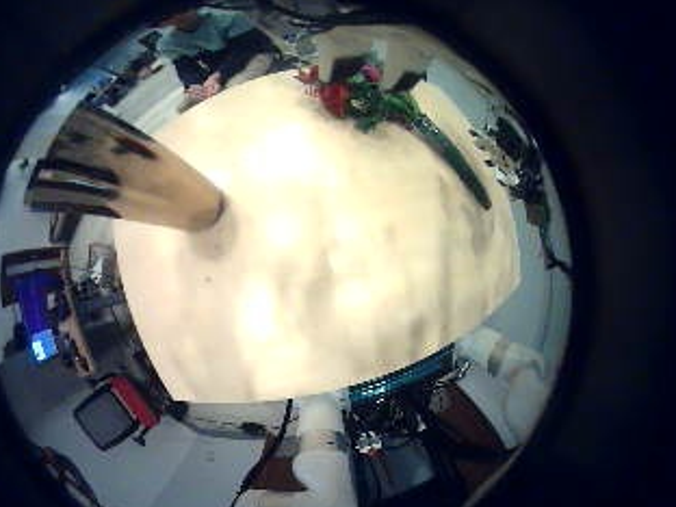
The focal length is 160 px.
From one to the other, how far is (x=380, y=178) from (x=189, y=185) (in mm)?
304

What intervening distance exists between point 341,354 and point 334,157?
1.172 ft

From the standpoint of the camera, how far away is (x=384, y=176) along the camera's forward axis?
1.000ft

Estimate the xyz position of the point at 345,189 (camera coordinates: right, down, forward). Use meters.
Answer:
(0.017, -0.110, 0.286)

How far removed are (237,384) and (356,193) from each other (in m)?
0.444

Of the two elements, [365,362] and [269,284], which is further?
[365,362]

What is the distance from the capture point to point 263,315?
0.243 m

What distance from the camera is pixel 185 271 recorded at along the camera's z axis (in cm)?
21.1

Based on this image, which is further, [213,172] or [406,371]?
[406,371]

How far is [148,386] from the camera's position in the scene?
0.363m

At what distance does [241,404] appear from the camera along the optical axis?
2.407ft

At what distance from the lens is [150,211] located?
96 mm

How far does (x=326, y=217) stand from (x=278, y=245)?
0.092 meters

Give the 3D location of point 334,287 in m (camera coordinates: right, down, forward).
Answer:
(-0.004, 0.055, 0.272)

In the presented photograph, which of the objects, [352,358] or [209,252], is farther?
[352,358]

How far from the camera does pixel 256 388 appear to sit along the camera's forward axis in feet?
0.752

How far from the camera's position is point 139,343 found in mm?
515
